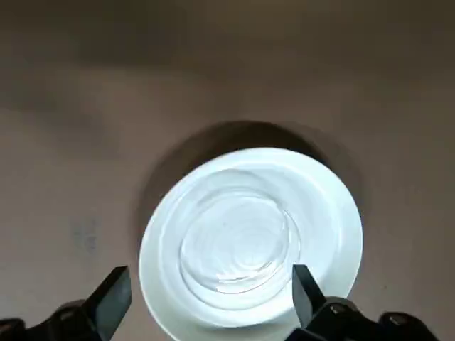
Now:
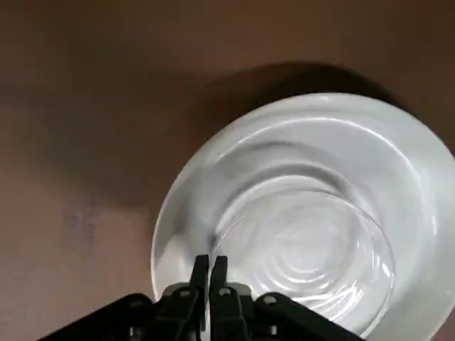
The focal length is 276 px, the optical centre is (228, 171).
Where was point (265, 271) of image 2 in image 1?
[222, 268]
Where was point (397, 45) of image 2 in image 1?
[312, 110]
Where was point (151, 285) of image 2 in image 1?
[138, 282]
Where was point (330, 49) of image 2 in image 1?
[266, 113]
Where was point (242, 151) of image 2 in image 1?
[204, 185]
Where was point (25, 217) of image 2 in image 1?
[41, 235]
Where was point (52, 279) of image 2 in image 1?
[61, 280]
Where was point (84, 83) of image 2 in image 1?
[88, 137]
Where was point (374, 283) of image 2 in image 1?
hidden
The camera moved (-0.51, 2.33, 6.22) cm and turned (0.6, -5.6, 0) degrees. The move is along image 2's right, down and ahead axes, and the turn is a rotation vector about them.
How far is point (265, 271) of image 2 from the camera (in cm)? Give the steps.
Same point in image 1: (222, 268)
Lens distortion: small
Without the rotation = (222, 268) rotated by (-0.6, 5.6, 0) degrees = (249, 272)
Parallax in x = 249 − 265 = -16 px
Pixels from centre = 249 − 228 = 21 px
Depth = (focal length × move right − pixels from centre × move ahead) ÷ parallax = (276 × (-0.51) − 21 × 6.22) ÷ (-16) = (-140.76 − 130.62) ÷ (-16) = -271.38 ÷ (-16) = 17.0 cm
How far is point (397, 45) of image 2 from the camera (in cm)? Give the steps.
Same point in image 1: (312, 110)
Lens distortion: small
Without the rotation = (312, 110) rotated by (-0.6, 5.6, 0) degrees = (342, 111)
Parallax in y = 111 − 45 = 66 px
Pixels from centre = 111 − 171 = -60 px
Depth = (focal length × move down − pixels from centre × move ahead) ÷ parallax = (276 × 2.33 − (-60) × 6.22) ÷ 66 = (643.08 − (-373.2)) ÷ 66 = 1016.28 ÷ 66 = 15.4 cm
